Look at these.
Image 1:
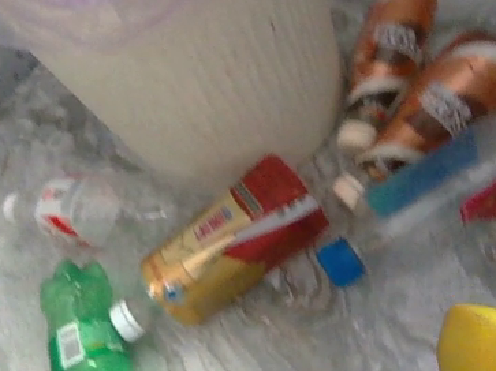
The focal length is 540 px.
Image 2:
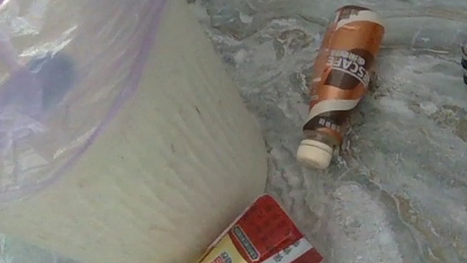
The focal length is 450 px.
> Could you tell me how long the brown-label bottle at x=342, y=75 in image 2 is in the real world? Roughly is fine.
7 inches
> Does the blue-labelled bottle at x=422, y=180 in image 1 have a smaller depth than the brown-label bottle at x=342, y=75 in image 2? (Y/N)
Y
